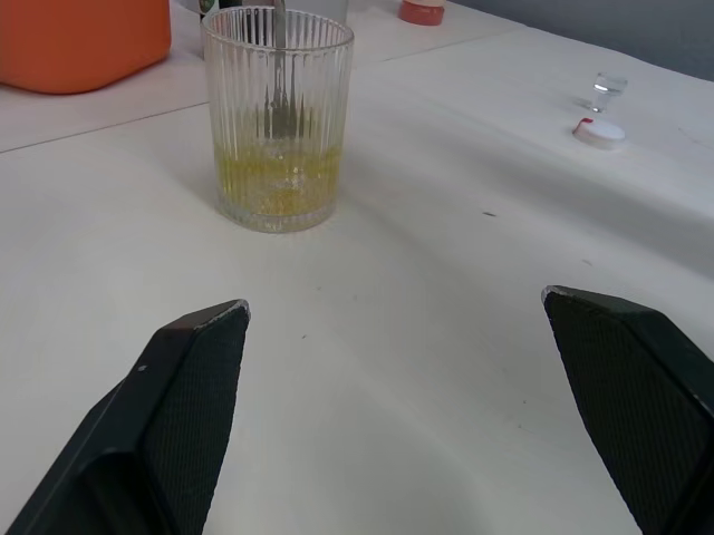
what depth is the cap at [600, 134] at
Roughly 14.3 inches.
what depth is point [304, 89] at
Roughly 7.2 inches.
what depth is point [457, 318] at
Roughly 8.0 inches.
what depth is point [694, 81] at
Roughly 21.5 inches.
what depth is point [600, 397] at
Roughly 3.1 inches.
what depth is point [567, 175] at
Roughly 12.6 inches.
